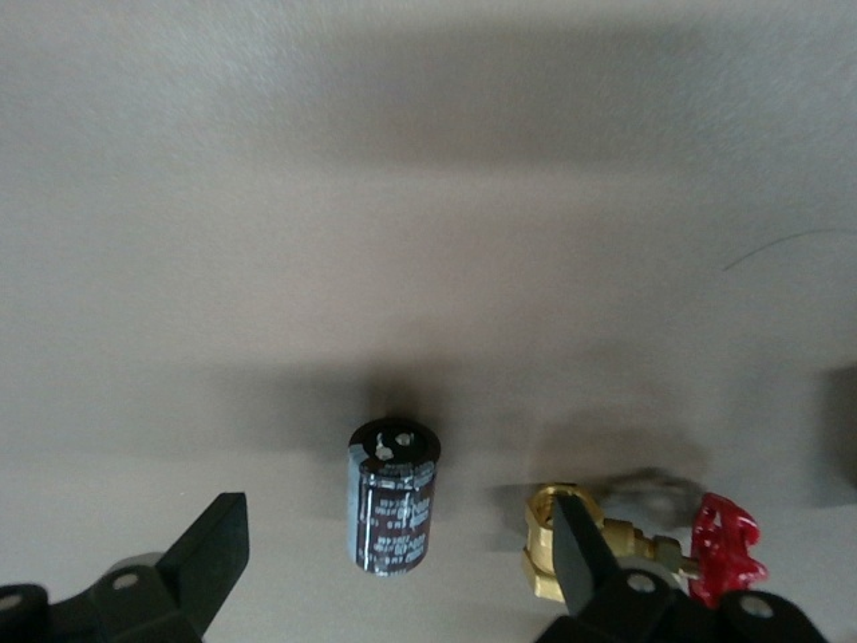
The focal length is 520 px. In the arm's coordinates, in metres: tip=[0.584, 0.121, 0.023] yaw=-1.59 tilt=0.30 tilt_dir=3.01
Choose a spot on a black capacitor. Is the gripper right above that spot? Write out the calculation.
Black capacitor: at (394, 497)
Spot straight below the gripper: (400, 519)
Gap right in the image ~ -0.002 m
Gap up in the image ~ 0.009 m
Image right, in the arm's axes = (cos(yaw), sin(yaw)) = (cos(-1.59), sin(-1.59)) = (-0.019, -1.000)
Image up, in the arm's axes = (-sin(yaw), cos(yaw)) = (1.000, -0.019)
Move = gap right * image right + gap up * image up = -0.002 * (-0.019, -1.000) + 0.009 * (1.000, -0.019) = (0.009, 0.002) m
Target = tip + move = (0.584, 0.121) + (0.009, 0.002) = (0.593, 0.123) m
Distance to move = sqrt(0.009**2 + 0.002**2) = 0.009 m
Lined up (within 0.02 m)? 0.009 < 0.02, so yes
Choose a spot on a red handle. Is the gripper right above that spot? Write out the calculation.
Red handle: at (725, 547)
Spot straight below the gripper: (400, 519)
Gap right in the image ~ 0.101 m
Gap up in the image ~ -0.006 m
Image right, in the arm's axes = (cos(yaw), sin(yaw)) = (cos(-1.59), sin(-1.59)) = (-0.019, -1.000)
Image up, in the arm's axes = (-sin(yaw), cos(yaw)) = (1.000, -0.019)
Move = gap right * image right + gap up * image up = 0.101 * (-0.019, -1.000) + (-0.006) * (1.000, -0.019) = (-0.008, -0.101) m
Target = tip + move = (0.584, 0.121) + (-0.008, -0.101) = (0.576, 0.020) m
Distance to move = sqrt((-0.008)**2 + (-0.101)**2) = 0.101 m
Lined up (within 0.02 m)? 0.101 >= 0.02, so no
